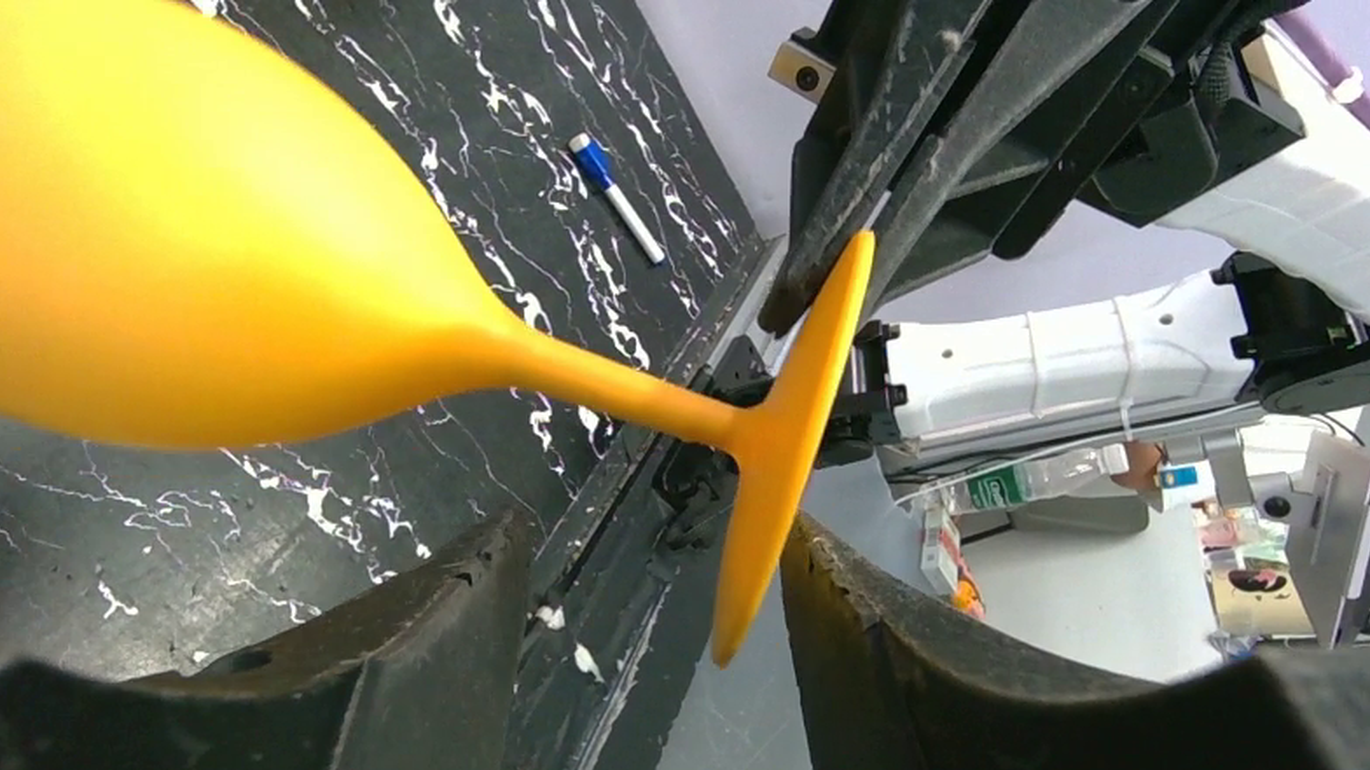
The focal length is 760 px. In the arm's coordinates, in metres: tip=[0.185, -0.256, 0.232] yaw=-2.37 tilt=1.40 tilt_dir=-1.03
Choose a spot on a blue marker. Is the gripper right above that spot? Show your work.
Blue marker: pixel (588, 152)
Going straight down, the gripper lands at: (179, 618)
Error right in the picture ~ 0.175 m
Error up in the picture ~ 0.339 m
Picture right, in the arm's axes = (cos(yaw), sin(yaw)) = (cos(-2.37), sin(-2.37)) = (-0.717, -0.697)
Picture up, in the arm's axes = (-sin(yaw), cos(yaw)) = (0.697, -0.717)
Move = error right * picture right + error up * picture up = 0.175 * (-0.717, -0.697) + 0.339 * (0.697, -0.717) = (0.111, -0.365) m
Goal = tip + move = (0.185, -0.256) + (0.111, -0.365) = (0.296, -0.621) m
Distance to move = sqrt(0.111**2 + (-0.365)**2) = 0.382 m
Lined up (within 0.02 m)? 0.382 >= 0.02, so no
